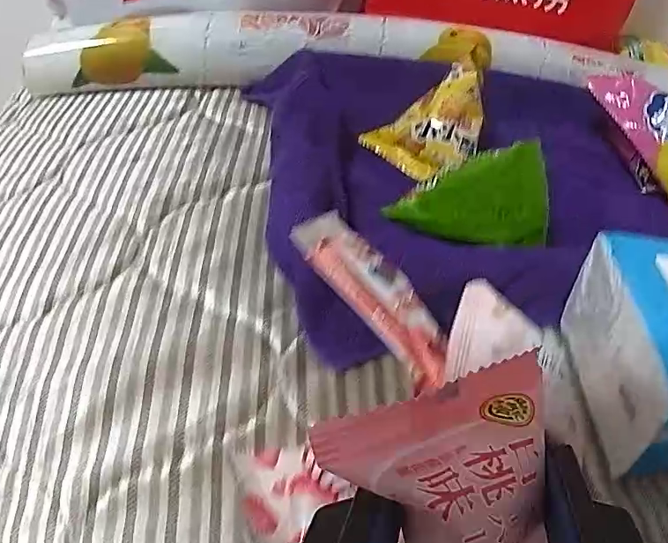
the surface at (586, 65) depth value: 37.0 centimeters
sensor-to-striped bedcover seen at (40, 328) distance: 22.6 centimeters
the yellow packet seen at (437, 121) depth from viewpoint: 30.1 centimeters
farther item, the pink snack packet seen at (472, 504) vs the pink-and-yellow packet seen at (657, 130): The pink-and-yellow packet
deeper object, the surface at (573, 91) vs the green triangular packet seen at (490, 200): The surface at (573, 91)
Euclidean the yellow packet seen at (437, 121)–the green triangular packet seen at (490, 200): 7.9 centimeters
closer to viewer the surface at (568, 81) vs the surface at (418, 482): The surface at (418, 482)
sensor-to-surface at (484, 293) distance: 20.0 centimeters
